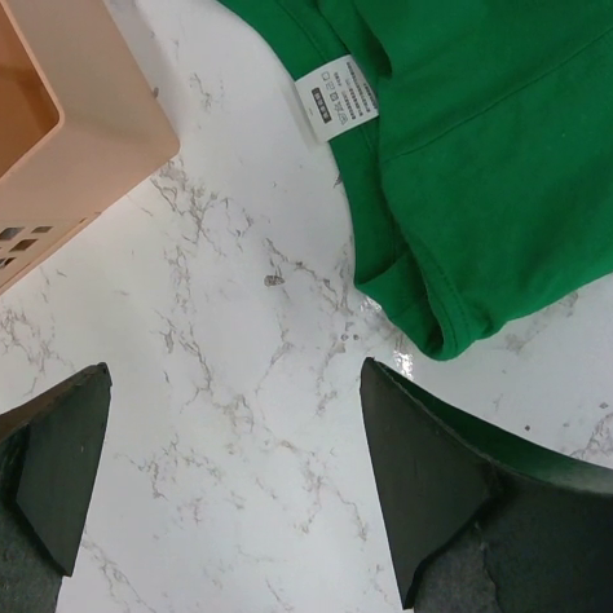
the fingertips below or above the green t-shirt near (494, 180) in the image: below
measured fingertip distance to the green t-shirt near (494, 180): 138 millimeters
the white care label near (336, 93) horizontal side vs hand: right
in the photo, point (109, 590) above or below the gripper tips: below
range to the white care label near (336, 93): 223 millimeters
